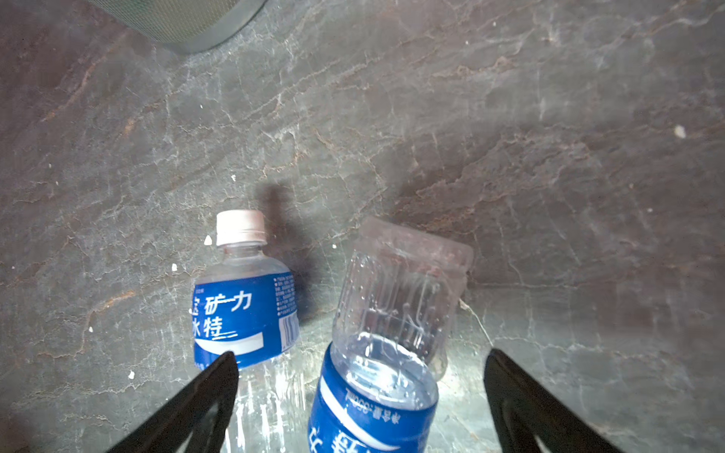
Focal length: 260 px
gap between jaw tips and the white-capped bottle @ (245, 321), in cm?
8.0 centimetres

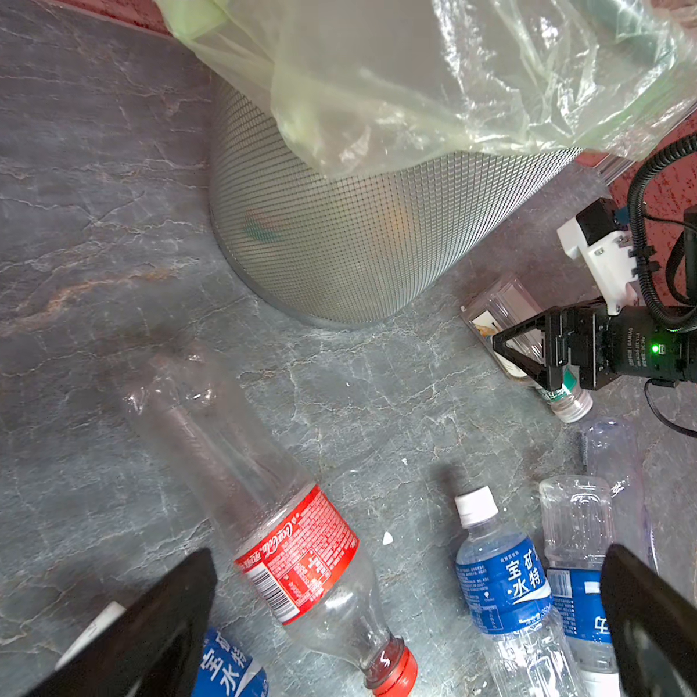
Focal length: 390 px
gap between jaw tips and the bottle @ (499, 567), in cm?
22.5 centimetres

